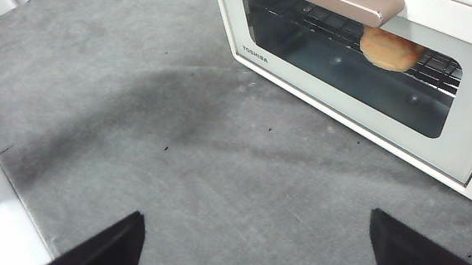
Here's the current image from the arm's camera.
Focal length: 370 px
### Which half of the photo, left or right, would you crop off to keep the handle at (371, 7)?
left

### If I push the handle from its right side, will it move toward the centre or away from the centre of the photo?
toward the centre

